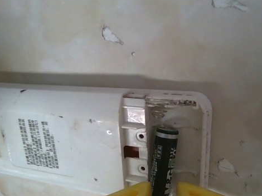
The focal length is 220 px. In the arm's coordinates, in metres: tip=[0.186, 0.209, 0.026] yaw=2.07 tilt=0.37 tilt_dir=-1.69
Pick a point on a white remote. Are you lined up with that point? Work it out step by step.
White remote: pixel (62, 135)
Spot straight below the gripper: (165, 189)
Offset right in the picture ≈ -0.049 m
Offset up in the picture ≈ 0.021 m
Picture right, in the arm's axes = (cos(yaw), sin(yaw)) = (cos(2.07), sin(2.07)) = (-0.479, 0.878)
Picture up, in the arm's axes = (-sin(yaw), cos(yaw)) = (-0.878, -0.479)
Move = offset right × picture right + offset up × picture up = -0.049 × (-0.479, 0.878) + 0.021 × (-0.878, -0.479) = (0.005, -0.053) m
Goal = tip + move = (0.186, 0.209) + (0.005, -0.053) = (0.191, 0.156) m
Distance to move = √(0.005² + (-0.053)²) = 0.053 m
Lined up (within 0.02 m)? 0.053 ≥ 0.02, so no
